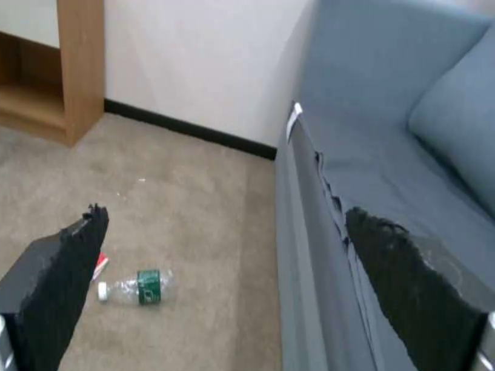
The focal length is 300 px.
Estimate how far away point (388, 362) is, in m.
0.344
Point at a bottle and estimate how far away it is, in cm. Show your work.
Position in the image: (152, 286)
Endpoints: (98, 291), (174, 285)
Span in the image = sqrt((174 - 98)^2 + (291 - 285)^2) = 76 px
Actual span ≈ 19.6 cm
Depth = focal length * actual span / span in the image = 300 * 19.6 / 76 = 77.4 cm
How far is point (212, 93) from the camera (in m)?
1.294
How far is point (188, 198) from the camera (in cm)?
107.0
